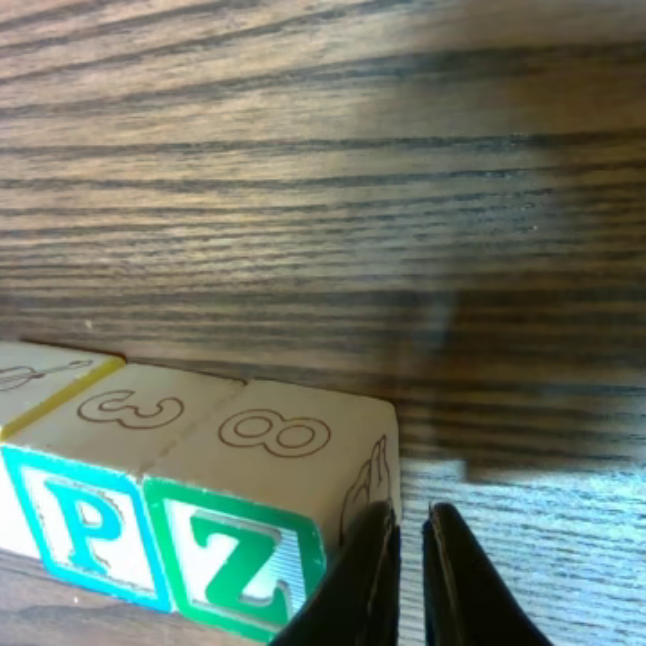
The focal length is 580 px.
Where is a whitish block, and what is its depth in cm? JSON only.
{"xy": [79, 456], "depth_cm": 9.1}
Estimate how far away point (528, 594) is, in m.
0.111
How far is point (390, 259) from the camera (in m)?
0.093
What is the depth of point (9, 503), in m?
0.100
